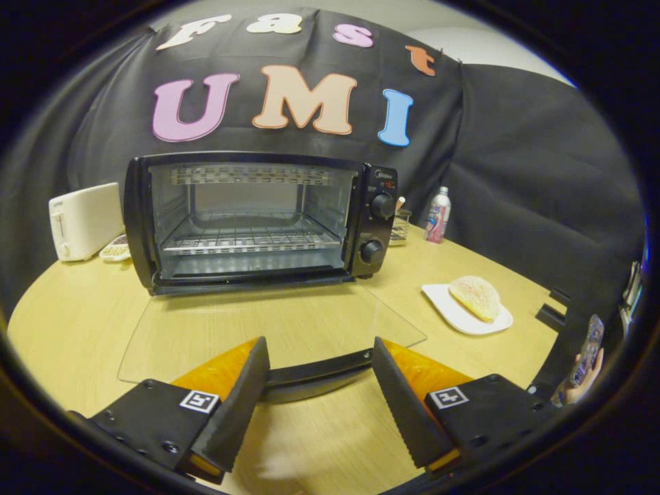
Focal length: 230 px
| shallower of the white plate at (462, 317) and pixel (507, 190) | the white plate at (462, 317) |
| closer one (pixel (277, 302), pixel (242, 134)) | pixel (277, 302) |
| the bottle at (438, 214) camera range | 0.631 m |
